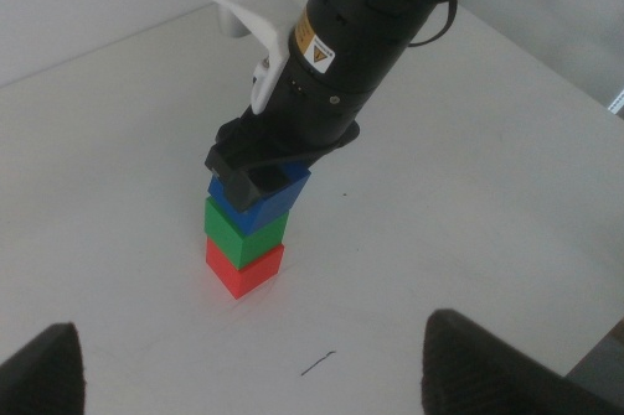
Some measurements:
depth from camera for the green cube
I need it in centimeters. Use a full sentence.
Answer:
The green cube sits 45.2 centimetres from the camera.
